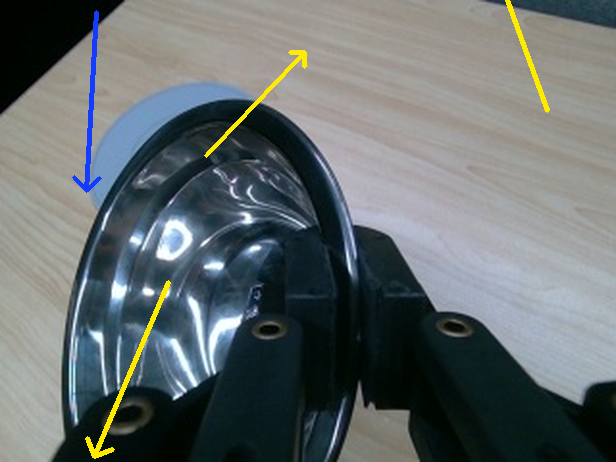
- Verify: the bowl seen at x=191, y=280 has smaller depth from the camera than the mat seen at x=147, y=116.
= Yes
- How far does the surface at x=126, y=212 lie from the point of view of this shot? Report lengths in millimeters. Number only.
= 172
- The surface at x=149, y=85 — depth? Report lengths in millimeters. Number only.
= 407
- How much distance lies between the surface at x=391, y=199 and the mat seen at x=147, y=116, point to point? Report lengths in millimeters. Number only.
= 238
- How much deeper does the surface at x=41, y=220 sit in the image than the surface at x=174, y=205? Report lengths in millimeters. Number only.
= 175
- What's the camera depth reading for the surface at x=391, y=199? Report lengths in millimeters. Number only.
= 311
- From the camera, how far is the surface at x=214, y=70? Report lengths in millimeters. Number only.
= 403
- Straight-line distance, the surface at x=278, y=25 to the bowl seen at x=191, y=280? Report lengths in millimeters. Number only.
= 340
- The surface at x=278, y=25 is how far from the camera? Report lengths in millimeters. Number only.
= 422
